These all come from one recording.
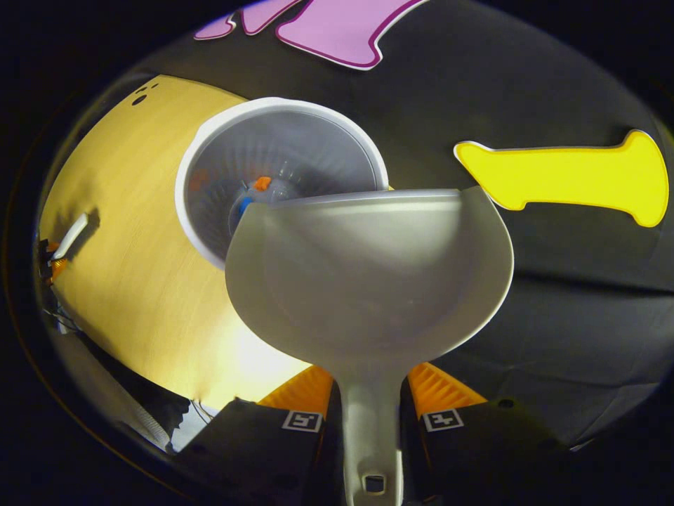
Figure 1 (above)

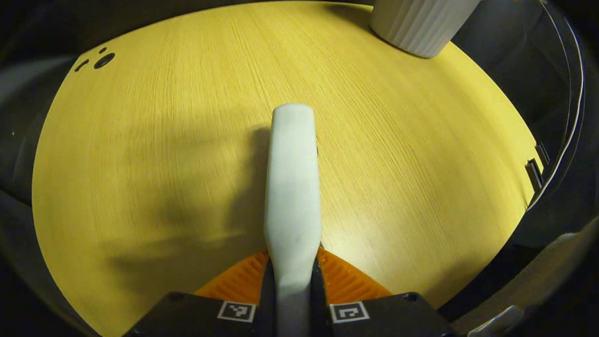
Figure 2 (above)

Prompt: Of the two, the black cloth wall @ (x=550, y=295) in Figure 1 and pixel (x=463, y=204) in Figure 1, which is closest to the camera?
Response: Pixel (x=463, y=204) in Figure 1.

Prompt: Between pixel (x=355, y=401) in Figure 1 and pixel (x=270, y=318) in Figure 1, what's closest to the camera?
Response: Pixel (x=355, y=401) in Figure 1.

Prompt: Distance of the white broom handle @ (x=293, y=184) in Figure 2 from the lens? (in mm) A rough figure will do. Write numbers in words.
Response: One hundred twenty-four millimetres.

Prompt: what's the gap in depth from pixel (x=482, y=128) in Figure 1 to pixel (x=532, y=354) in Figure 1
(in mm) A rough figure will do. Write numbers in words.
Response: One hundred fifty-six millimetres.

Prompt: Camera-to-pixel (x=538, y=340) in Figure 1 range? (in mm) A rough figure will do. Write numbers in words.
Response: Three hundred twenty-nine millimetres.

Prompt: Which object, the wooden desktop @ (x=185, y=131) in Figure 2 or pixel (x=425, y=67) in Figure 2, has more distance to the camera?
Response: Pixel (x=425, y=67) in Figure 2.

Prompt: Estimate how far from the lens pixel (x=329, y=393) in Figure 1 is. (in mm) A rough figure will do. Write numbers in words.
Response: Ninety millimetres.

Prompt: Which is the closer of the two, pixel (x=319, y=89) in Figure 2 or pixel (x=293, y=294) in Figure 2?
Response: Pixel (x=293, y=294) in Figure 2.

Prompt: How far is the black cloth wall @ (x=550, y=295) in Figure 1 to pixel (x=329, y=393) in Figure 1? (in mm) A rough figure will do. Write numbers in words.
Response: Five hundred forty-seven millimetres.

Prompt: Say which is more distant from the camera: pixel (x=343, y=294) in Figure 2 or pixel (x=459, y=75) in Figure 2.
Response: Pixel (x=459, y=75) in Figure 2.

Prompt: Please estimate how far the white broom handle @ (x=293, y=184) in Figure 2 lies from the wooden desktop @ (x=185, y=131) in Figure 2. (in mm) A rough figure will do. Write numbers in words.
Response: One hundred forty-one millimetres.

